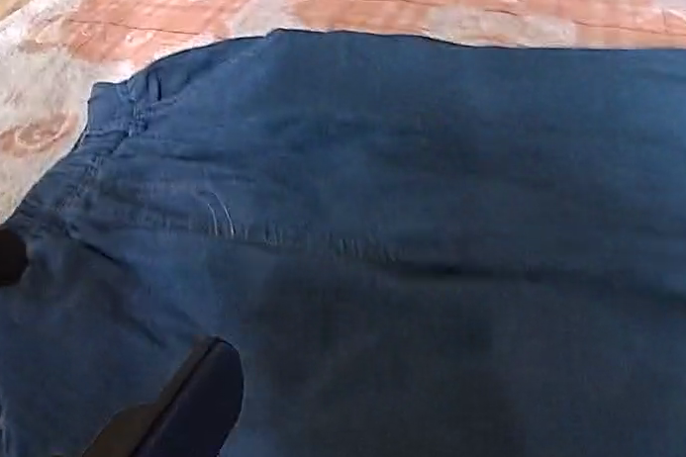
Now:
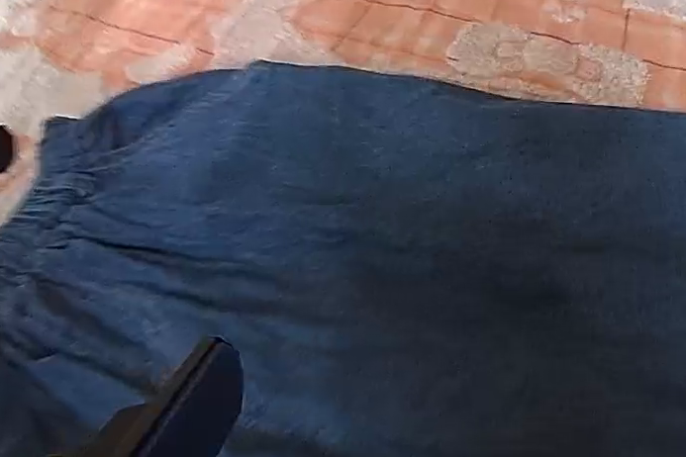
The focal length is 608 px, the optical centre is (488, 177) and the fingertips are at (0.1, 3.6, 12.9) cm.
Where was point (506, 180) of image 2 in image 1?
[476, 93]
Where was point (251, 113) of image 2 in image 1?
[275, 63]
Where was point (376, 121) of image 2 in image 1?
[373, 62]
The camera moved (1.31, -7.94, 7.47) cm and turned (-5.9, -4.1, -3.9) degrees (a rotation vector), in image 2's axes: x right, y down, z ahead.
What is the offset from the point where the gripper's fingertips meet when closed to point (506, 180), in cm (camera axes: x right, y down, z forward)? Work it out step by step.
Match in image 1: (476, 93)
Lens distortion: small
Corrected for the turn = (476, 93) rotated by (5.9, 4.1, 3.9) degrees = (528, 29)
Disparity in y = 29 − 180 = -151 px
Pixels from centre = 29 − 177 = -148 px
Depth = (focal length × move down − pixels from centre × move ahead) ÷ disparity = (608 × (-7.94) − (-148) × 7.47) ÷ (-151) = (-4827.52 − (-1105.56)) ÷ (-151) = -3721.96 ÷ (-151) = 24.6 cm
Right of the camera = (x − centre x) × depth ÷ focal length = (506 − 488) × 24.6 ÷ 608 = 0.7 cm
Down from the camera = (y − centre y) × depth ÷ focal length = (180 − 177) × 24.6 ÷ 608 = 0.1 cm
Offset = (right, down, depth) − fingertips = (0.7, 0.1, 24.6) − (0.1, 3.6, 12.9) = (0.6, -3.5, 11.7) cm
If I closed now, would that point be between the fingertips? no
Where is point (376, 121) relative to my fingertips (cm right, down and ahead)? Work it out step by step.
Match in image 1: (373, 62)
Lens distortion: small
Corrected for the turn = (373, 62) rotated by (5.9, 4.1, 3.9) degrees = (425, -9)
Disparity in y = -9 − 121 = -130 px
Pixels from centre = -9 − 177 = -186 px
Depth = (focal length × move down − pixels from centre × move ahead) ÷ disparity = (608 × (-7.94) − (-186) × 7.47) ÷ (-130) = (-4827.52 − (-1389.42)) ÷ (-130) = -3438.1 ÷ (-130) = 26.4 cm
Right of the camera = (x − centre x) × depth ÷ focal length = (376 − 488) × 26.4 ÷ 608 = -4.9 cm
Down from the camera = (y − centre y) × depth ÷ focal length = (121 − 177) × 26.4 ÷ 608 = -2.4 cm
Offset = (right, down, depth) − fingertips = (-4.9, -2.4, 26.4) − (0.1, 3.6, 12.9) = (-5.0, -6.0, 13.5) cm
If I closed now, would that point be between the fingertips? no
